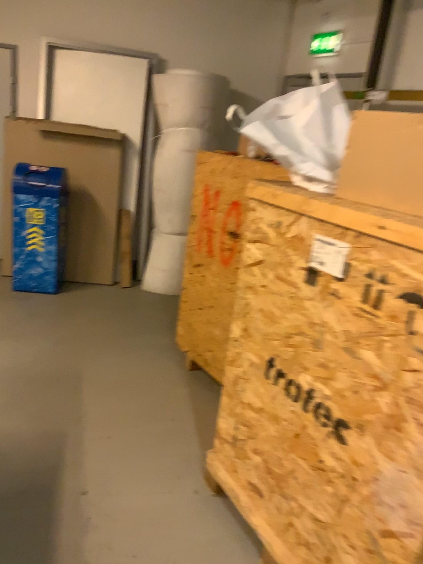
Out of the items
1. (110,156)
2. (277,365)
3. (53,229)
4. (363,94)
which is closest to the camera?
(277,365)

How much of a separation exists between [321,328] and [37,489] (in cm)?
140

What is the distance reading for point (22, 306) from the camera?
3779 mm

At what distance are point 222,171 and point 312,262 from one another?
4.32ft

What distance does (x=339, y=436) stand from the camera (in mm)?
1396

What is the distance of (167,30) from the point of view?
4.42 metres

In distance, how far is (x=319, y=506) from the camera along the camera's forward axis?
1481mm

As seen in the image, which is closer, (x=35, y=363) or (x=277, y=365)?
(x=277, y=365)

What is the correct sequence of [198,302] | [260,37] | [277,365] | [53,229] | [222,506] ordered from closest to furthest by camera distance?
[277,365], [222,506], [198,302], [53,229], [260,37]

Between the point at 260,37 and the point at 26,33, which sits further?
the point at 260,37

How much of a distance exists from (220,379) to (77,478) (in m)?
1.01

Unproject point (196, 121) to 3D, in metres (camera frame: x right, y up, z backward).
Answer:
(-0.13, 1.35, -4.10)

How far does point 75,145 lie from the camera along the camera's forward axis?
4.25 meters

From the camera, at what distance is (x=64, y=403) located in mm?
2592

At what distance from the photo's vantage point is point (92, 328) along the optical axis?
358 cm

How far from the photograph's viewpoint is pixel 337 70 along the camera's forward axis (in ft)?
13.3

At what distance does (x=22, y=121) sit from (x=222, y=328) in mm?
2853

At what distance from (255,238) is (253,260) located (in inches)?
3.3

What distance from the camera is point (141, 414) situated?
260 cm

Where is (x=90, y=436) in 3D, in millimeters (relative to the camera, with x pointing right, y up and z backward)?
(-603, -804, -2348)

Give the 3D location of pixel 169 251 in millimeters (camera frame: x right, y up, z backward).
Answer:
(-385, 231, -4387)

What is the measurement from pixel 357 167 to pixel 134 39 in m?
3.74
